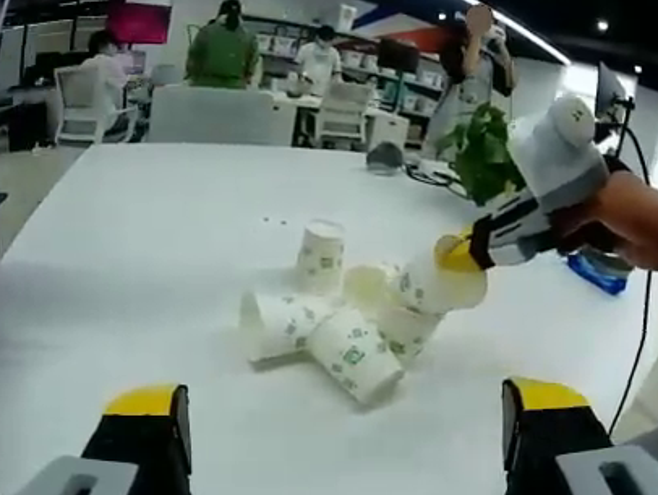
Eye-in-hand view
Give me the range from the camera to the white desk at (141, 244). In millimeters, please.
Answer: about 494 mm
How much farther from the camera is the spot at pixel (289, 93) than the spot at pixel (357, 182)? In millimeters, please.
Answer: about 2140 mm
How far does the spot at pixel (371, 106) lie from the point of view of this shot? In millimeters, please.
Answer: about 3553 mm
Can you tell if the spot at pixel (427, 427) is closer to the camera than the spot at pixel (258, 262)?
Answer: yes
How far is the spot at pixel (148, 28) from where the picture was taken? In millimeters, please.
Answer: about 2019 mm
